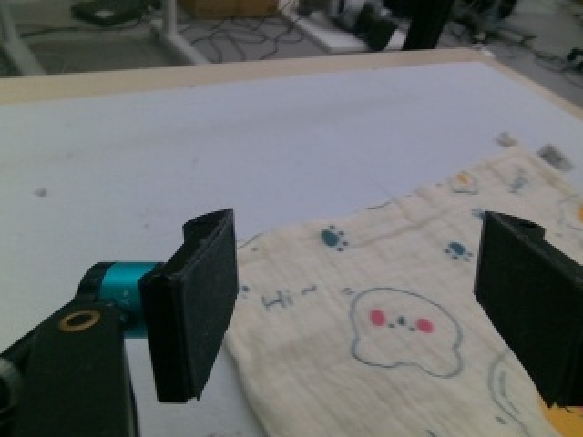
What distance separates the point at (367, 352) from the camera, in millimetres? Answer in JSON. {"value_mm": 179}
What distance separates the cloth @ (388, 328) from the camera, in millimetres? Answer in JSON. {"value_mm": 190}
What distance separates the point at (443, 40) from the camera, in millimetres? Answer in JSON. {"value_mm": 2655}
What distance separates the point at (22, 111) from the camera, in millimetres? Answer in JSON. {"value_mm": 264}
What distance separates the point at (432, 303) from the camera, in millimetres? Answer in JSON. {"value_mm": 205}
